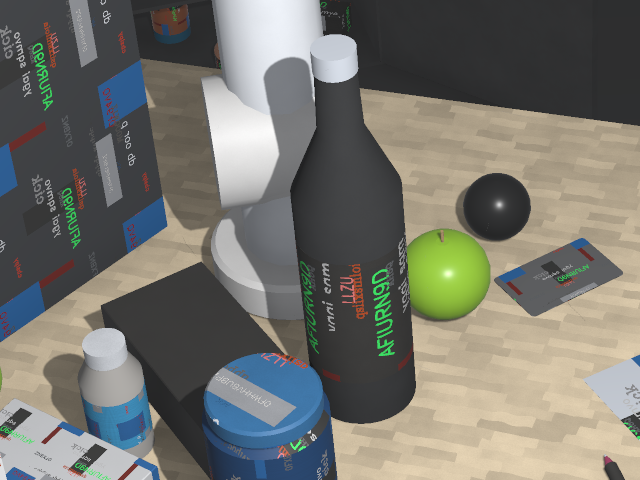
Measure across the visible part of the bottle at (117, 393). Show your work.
Real size ≈ 4.5 cm
Opposite edges: (82, 401), (145, 388)
Size in the image = √((145 - 82)² + (401 - 388)²) = 64 px
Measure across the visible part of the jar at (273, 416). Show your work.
Real size ≈ 8.2 cm
Opposite edges: (202, 416), (330, 416)
Size in the image = 330 - 202 = 128 px
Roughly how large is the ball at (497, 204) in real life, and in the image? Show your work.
Real size ≈ 5.2 cm
Opposite edges: (497, 173), (497, 240)
Size in the image = 240 - 173 = 67 px
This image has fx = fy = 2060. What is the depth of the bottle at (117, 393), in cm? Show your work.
Distance from the camera = focal length · real size / size in the image = 2060 · 4.5 / 64 = 144.8 cm
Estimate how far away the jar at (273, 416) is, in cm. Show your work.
Distance from the camera = focal length · real size / size in the image = 2060 · 8.2 / 128 = 132.0 cm
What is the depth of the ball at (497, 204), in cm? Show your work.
Distance from the camera = focal length · real size / size in the image = 2060 · 5.2 / 67 = 159.9 cm
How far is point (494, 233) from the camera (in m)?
1.603
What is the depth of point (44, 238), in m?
1.571
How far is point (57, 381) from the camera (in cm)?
154.3
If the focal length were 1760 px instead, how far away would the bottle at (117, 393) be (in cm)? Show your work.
Distance from the camera = focal length · real size / size in the image = 1760 · 4.5 / 64 = 123.8 cm
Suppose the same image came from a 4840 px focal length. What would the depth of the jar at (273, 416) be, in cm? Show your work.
Distance from the camera = focal length · real size / size in the image = 4840 · 8.2 / 128 = 310.1 cm
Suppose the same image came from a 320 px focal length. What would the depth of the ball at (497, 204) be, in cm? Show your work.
Distance from the camera = focal length · real size / size in the image = 320 · 5.2 / 67 = 24.8 cm
